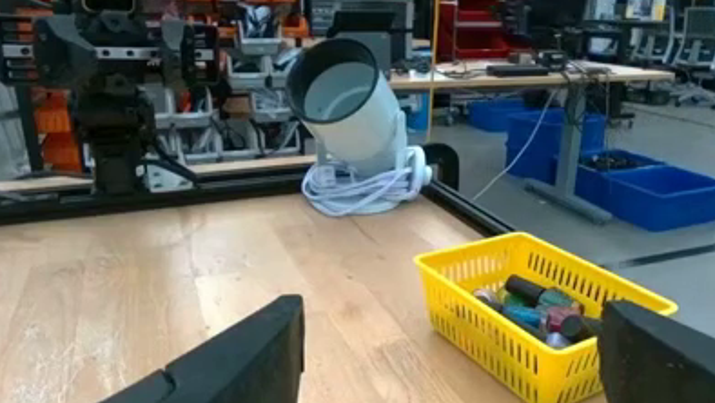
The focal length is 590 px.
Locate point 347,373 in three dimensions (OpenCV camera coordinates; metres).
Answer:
(-0.006, 0.116, 0.397)

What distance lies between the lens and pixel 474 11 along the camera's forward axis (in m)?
4.478

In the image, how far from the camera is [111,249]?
1.971 feet

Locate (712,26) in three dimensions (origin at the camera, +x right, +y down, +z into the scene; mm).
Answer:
(2888, -1425, 4642)

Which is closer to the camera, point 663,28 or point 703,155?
point 703,155

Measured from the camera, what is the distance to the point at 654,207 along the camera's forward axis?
268.3cm

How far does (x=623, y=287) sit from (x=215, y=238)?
0.404 metres

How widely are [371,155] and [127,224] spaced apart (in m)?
0.282

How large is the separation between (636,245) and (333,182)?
7.471ft

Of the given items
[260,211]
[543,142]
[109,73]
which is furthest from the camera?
[543,142]

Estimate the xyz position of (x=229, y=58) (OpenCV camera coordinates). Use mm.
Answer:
(-472, -530, 2237)

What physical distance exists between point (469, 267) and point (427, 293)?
0.049 metres

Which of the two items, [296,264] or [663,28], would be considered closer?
[296,264]

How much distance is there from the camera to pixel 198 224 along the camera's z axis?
666 mm

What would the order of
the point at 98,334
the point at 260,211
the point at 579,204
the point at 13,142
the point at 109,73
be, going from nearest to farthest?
1. the point at 98,334
2. the point at 109,73
3. the point at 260,211
4. the point at 13,142
5. the point at 579,204

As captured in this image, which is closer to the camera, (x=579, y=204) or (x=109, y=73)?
(x=109, y=73)

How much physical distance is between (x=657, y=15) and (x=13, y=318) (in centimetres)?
521.5

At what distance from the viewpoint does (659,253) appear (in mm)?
2486

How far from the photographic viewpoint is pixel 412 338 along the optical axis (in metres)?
0.434

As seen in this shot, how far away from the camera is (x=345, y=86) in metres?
0.692

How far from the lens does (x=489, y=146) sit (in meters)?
3.722

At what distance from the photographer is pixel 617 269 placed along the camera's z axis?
234.2cm

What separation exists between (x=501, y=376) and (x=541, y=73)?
7.996 ft
